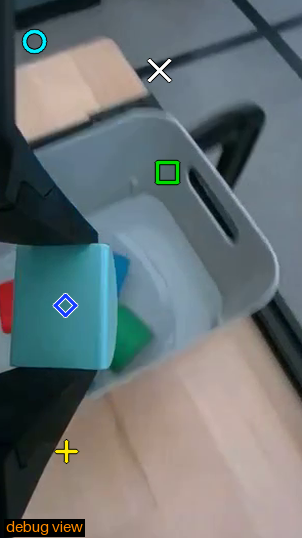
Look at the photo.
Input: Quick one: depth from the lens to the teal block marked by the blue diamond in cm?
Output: I'd say 9.3 centimeters.
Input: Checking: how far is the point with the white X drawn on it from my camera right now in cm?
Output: It's 152.8 centimeters away.
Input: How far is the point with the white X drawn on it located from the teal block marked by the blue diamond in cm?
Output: My estimate is 171.1 centimeters.
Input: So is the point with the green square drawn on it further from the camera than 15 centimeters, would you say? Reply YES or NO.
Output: YES
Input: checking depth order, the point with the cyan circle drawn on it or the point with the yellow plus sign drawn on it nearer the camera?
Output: That would be the point with the yellow plus sign drawn on it.
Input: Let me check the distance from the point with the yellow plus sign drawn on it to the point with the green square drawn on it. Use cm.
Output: Around 19.7 centimeters.
